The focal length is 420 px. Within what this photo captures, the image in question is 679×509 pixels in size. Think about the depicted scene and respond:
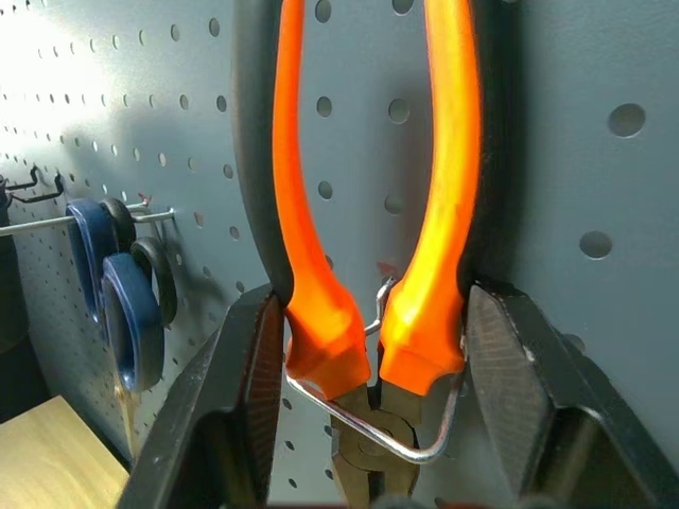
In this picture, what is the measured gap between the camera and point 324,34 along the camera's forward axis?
11.3cm

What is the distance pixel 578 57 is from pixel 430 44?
0.097 feet

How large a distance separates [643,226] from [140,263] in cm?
19.6

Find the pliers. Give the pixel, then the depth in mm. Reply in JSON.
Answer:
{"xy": [317, 266], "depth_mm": 86}

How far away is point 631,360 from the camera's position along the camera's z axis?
90 millimetres

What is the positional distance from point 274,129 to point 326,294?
1.39 inches

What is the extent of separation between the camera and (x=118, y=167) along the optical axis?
0.729 ft

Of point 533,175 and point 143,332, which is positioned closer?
point 533,175

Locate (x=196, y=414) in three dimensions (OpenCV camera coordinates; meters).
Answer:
(-0.020, 0.024, 0.062)

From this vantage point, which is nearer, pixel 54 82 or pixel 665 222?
pixel 665 222

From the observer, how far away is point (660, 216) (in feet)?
0.258

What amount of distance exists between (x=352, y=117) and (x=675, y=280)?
8.3 cm

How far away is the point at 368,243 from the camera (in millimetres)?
125

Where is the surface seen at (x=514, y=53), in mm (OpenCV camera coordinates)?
(36, -40, 82)

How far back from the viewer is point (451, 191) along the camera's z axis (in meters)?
0.079

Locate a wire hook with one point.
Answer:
(367, 429)

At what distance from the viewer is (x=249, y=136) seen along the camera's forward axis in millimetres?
71

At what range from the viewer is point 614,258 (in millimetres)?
86

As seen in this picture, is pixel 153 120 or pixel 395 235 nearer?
pixel 395 235
